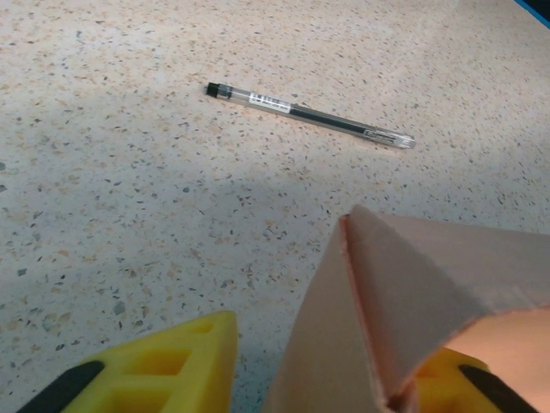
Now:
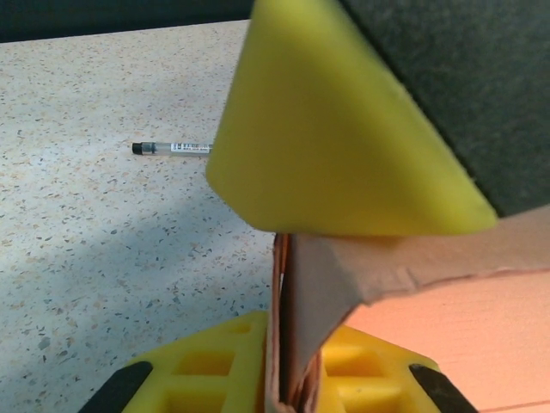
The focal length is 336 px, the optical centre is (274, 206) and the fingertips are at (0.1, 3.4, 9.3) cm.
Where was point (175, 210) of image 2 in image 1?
[250, 176]
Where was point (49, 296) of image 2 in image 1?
[121, 254]
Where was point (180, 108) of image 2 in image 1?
[256, 45]
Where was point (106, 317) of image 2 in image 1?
[180, 290]
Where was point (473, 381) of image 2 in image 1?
out of view
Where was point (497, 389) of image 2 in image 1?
out of view
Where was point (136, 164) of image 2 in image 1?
[209, 108]
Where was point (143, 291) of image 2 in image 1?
[217, 267]
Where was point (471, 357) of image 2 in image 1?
out of view
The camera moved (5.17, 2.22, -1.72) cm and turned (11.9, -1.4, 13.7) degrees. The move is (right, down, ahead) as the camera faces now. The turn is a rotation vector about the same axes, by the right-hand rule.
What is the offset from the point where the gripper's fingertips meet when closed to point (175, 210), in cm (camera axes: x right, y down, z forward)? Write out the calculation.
Same point in image 1: (250, 176)
Lens distortion: small
With the camera's turn undone = (250, 176) rotated by (-11.9, 1.4, -13.7) degrees = (260, 251)
Shift in x = 260 - 175 = 85 px
Pixels from centre = 260 - 274 = -14 px
Depth = (focal length · move right - pixels from centre · move ahead) / shift = (336 · 5.17 - (-14) · (-1.72)) / 85 = (1737.12 - 24.08) / 85 = 1713.04 / 85 = 20.2 cm
Right of the camera = (x - centre x) · depth / focal length = (175 - 274) · 20.2 / 336 = -6.0 cm
Down from the camera = (y - centre y) · depth / focal length = (210 - 206) · 20.2 / 336 = 0.2 cm
Offset = (right, down, depth) - fingertips = (-6.0, 0.2, 20.2) - (0.1, 3.4, 9.3) = (-6.1, -3.2, 10.9) cm
Between the fingers? no
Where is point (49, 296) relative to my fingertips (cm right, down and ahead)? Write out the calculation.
Same point in image 1: (121, 254)
Lens distortion: small
With the camera's turn undone = (121, 254) rotated by (-11.9, 1.4, -13.7) degrees = (146, 364)
Shift in x = 146 - 49 = 97 px
Pixels from centre = 146 - 274 = -128 px
Depth = (focal length · move right - pixels from centre · move ahead) / shift = (336 · 5.17 - (-128) · (-1.72)) / 97 = (1737.12 - 220.16) / 97 = 1516.96 / 97 = 15.6 cm
Right of the camera ≈ -10.6 cm
Down from the camera ≈ 4.3 cm
Offset = (right, down, depth) - fingertips = (-10.6, 4.3, 15.6) - (0.1, 3.4, 9.3) = (-10.7, 0.9, 6.3) cm
Between the fingers? no
